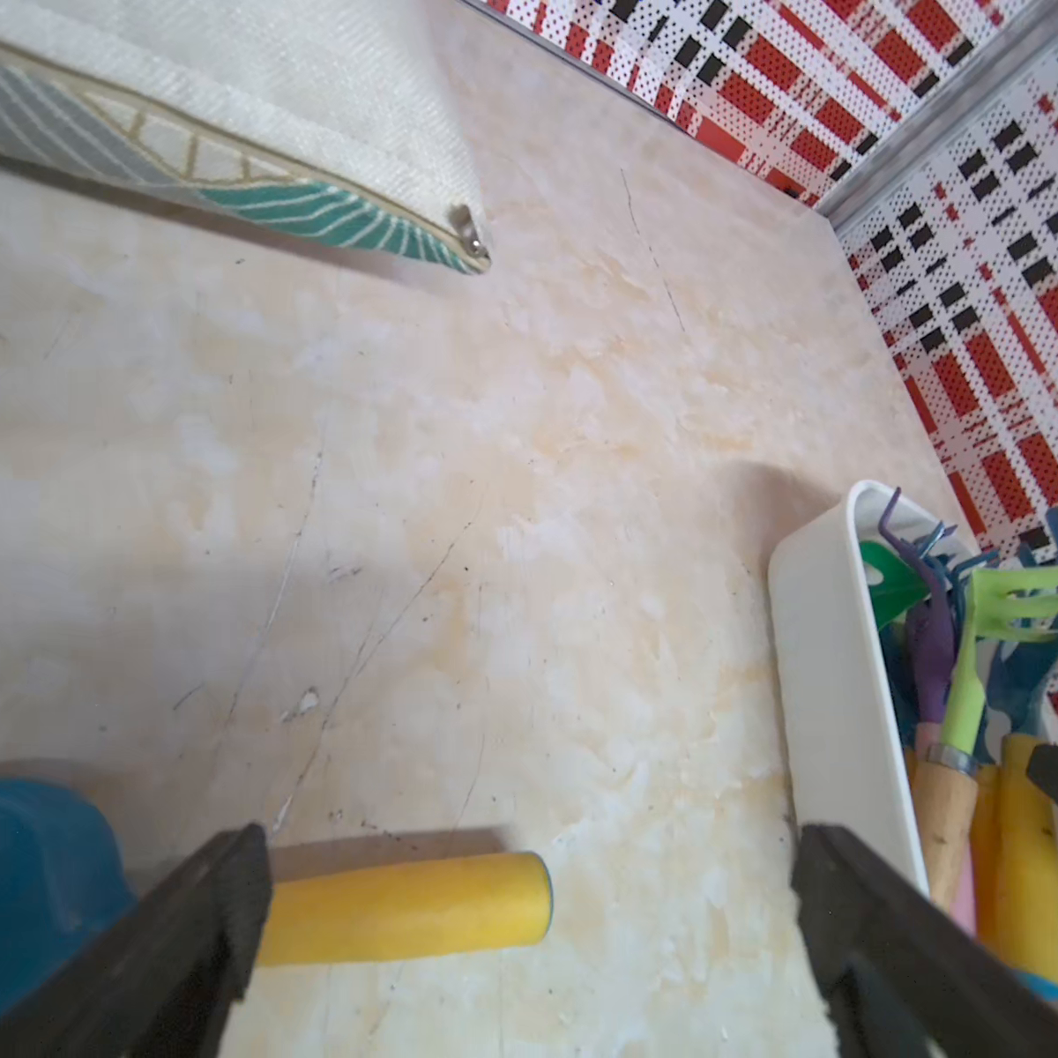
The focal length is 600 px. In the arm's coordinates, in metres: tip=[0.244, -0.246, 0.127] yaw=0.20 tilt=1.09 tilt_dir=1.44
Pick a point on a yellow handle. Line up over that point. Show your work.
Yellow handle: pixel (406, 908)
Where the gripper would land: (338, 875)
Gap right in the image ~ 0.020 m
Gap up in the image ~ -0.007 m
Image right, in the arm's axes = (cos(yaw), sin(yaw)) = (cos(0.20), sin(0.20)) = (0.980, 0.199)
Image up, in the arm's axes = (-sin(yaw), cos(yaw)) = (-0.199, 0.980)
Move = gap right * image right + gap up * image up = 0.020 * (0.980, 0.199) + (-0.007) * (-0.199, 0.980) = (0.021, -0.003) m
Goal = tip + move = (0.244, -0.246) + (0.021, -0.003) = (0.265, -0.249) m
Distance to move = sqrt(0.021**2 + (-0.003)**2) = 0.021 m
Lined up before moving (within 0.02 m)? 0.021 >= 0.02, so no
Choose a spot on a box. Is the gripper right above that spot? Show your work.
Box: pixel (828, 640)
Where the gripper would land: (338, 875)
Gap right in the image ~ 0.223 m
Gap up in the image ~ 0.099 m
Image right, in the arm's axes = (cos(yaw), sin(yaw)) = (cos(0.20), sin(0.20)) = (0.980, 0.199)
Image up, in the arm's axes = (-sin(yaw), cos(yaw)) = (-0.199, 0.980)
Move = gap right * image right + gap up * image up = 0.223 * (0.980, 0.199) + 0.099 * (-0.199, 0.980) = (0.199, 0.141) m
Goal = tip + move = (0.244, -0.246) + (0.199, 0.141) = (0.443, -0.105) m
Distance to move = sqrt(0.199**2 + 0.141**2) = 0.244 m
Lined up (within 0.02 m)? 0.244 >= 0.02, so no
